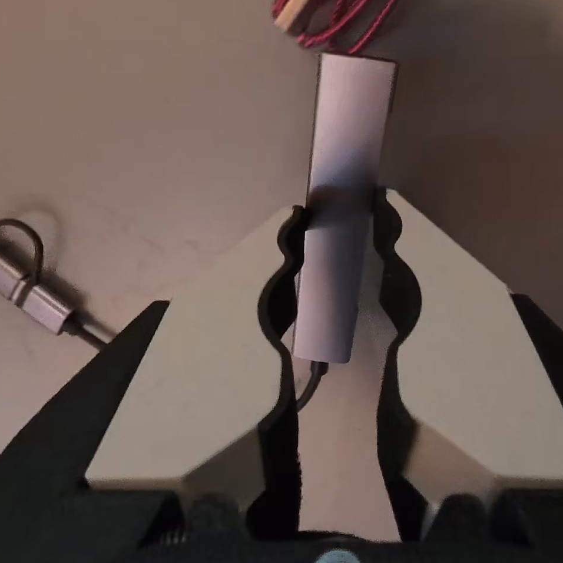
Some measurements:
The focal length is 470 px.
1. is pixel 536,178 nearer to camera compared to pixel 154,472
(yes/no)
no
2. Which one is closer to the lens, pixel 550,221 or pixel 279,493, in this image?
pixel 550,221
3. Could you work out the distance between pixel 154,472 and pixel 487,455? (in cm)
approximately 4.5 cm
4. What's the as-the-crow-flies distance from pixel 536,178 to pixel 279,493? (in cm)
approximately 17.4 cm
5. does the camera sit more than 9 cm from pixel 120,257
(yes/no)
yes
